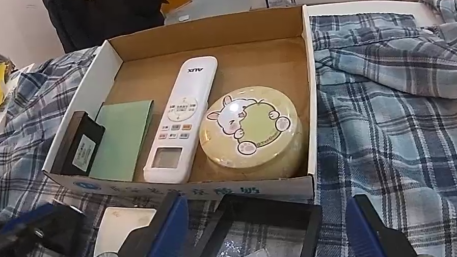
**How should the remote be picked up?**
Grip its long sides gently, avoiding the buttons.

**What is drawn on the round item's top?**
It has a cartoon animal drawn on it.

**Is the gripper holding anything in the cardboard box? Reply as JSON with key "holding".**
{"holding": null}

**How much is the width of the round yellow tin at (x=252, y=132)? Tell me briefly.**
Best guess: 2.8 in.

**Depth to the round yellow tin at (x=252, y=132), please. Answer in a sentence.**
The camera is 8.0 in from the round yellow tin at (x=252, y=132).

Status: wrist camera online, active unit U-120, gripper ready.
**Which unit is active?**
The active unit is U-120.

